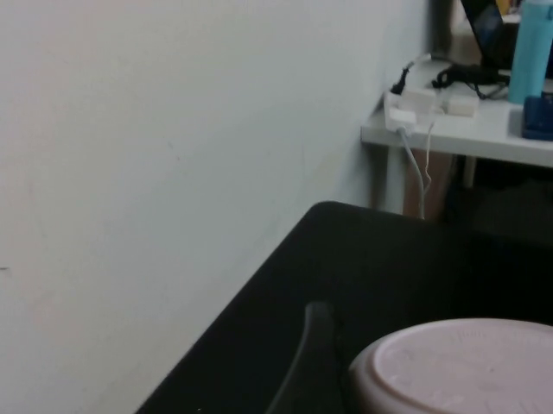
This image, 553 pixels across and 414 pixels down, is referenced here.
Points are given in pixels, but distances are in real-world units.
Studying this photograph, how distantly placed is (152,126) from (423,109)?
2.245ft

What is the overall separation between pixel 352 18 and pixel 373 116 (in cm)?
24.7

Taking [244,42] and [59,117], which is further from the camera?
[244,42]

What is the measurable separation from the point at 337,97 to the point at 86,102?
0.48 metres

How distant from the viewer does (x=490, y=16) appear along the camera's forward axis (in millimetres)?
1110

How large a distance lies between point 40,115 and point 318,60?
439 millimetres

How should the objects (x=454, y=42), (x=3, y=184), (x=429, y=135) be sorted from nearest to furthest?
(x=3, y=184), (x=429, y=135), (x=454, y=42)

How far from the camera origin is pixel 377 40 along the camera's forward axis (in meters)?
0.89

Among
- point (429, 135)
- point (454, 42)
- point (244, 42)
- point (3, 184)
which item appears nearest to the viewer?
point (3, 184)

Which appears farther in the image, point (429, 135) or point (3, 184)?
point (429, 135)

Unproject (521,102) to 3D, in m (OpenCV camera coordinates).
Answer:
(0.474, -0.215, 1.035)

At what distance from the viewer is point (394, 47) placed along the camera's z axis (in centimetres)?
97.4

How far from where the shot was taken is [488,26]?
1.11 m

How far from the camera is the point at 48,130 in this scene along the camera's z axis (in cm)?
35.0

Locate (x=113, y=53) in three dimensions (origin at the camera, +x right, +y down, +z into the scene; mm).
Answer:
(-120, -116, 385)

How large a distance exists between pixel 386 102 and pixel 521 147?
0.25 meters

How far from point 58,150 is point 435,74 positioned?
3.140 ft

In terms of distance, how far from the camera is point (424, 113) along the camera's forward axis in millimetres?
1000

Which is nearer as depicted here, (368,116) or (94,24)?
(94,24)

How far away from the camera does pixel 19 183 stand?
0.34 meters

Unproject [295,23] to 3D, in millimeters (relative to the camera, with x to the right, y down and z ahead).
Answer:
(19, -223, 623)

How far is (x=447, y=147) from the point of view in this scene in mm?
934

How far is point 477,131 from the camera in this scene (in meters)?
0.94
